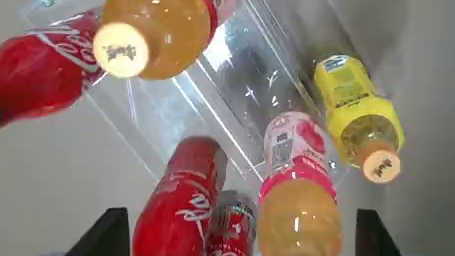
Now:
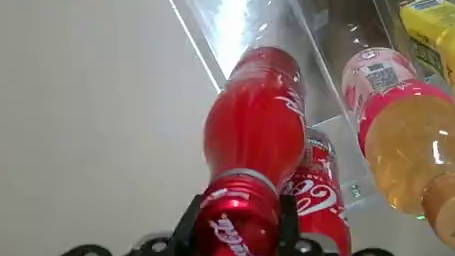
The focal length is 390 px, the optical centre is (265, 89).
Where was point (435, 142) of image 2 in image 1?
[297, 219]
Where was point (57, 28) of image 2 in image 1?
hidden
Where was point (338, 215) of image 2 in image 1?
out of view
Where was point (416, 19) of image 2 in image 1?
[323, 80]
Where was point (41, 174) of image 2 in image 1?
[35, 225]
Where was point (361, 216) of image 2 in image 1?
hidden
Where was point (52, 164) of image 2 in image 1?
[43, 216]
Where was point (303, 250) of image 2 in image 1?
on the gripper
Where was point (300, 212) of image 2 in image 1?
out of view
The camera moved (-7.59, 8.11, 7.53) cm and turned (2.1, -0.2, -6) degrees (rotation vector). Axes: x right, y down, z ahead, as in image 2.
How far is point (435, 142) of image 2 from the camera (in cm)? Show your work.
Match in image 1: (297, 219)
Lens distortion: small
Without the rotation = (297, 219) rotated by (-2.1, 0.2, 6) degrees = (284, 238)
Shift in x = 284 − 435 = -151 px
Pixels from centre = 284 − 265 = 19 px
Depth = (focal length × move right − pixels from centre × move ahead) ÷ shift = (390 × (-7.59) − 19 × 7.53) ÷ (-151) = (-2960.1 − 143.07) ÷ (-151) = -3103.17 ÷ (-151) = 20.6 cm
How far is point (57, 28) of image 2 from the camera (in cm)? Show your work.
Match in image 1: hidden, so can't triangulate
Estimated depth ≈ 45.7 cm
